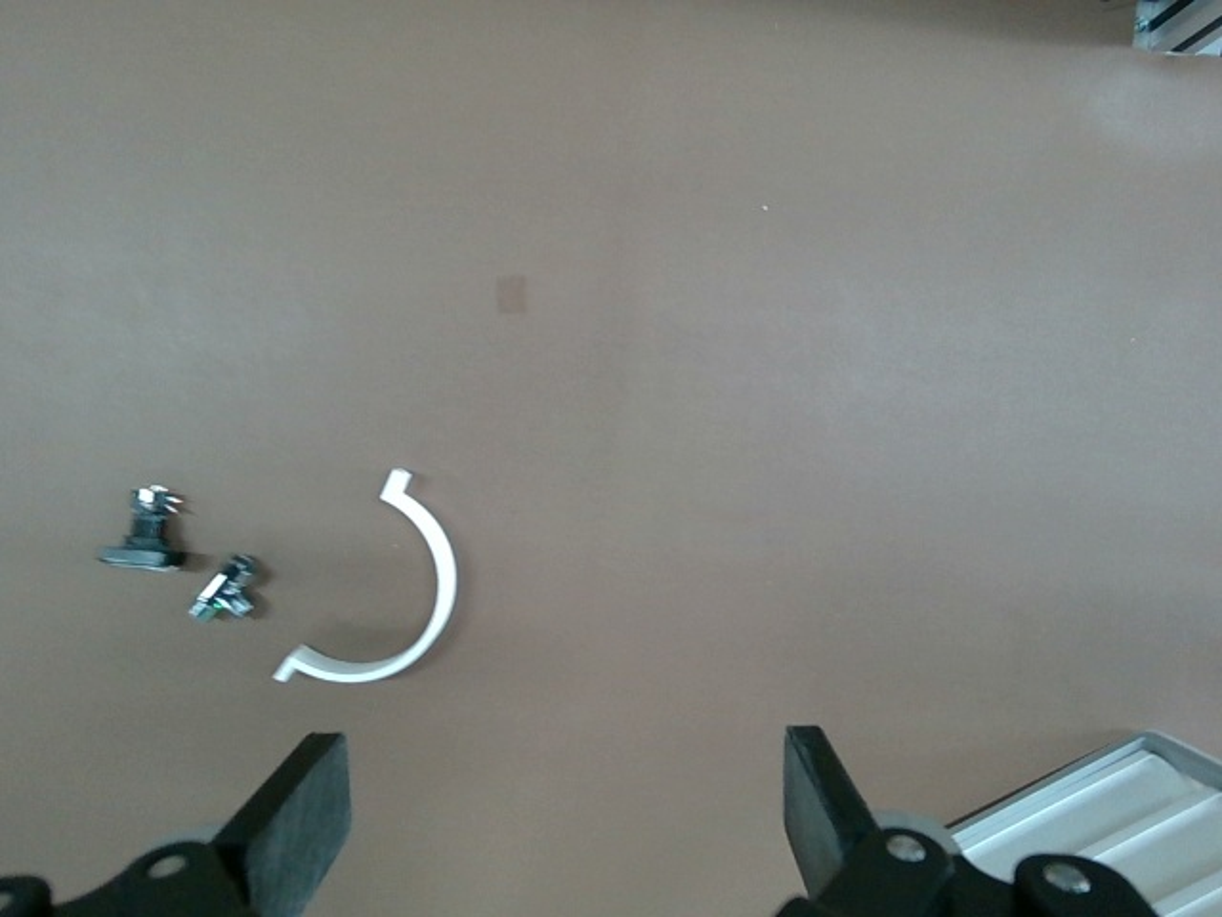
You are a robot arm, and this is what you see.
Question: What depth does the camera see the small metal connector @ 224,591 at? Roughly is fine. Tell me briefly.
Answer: 59 centimeters from the camera.

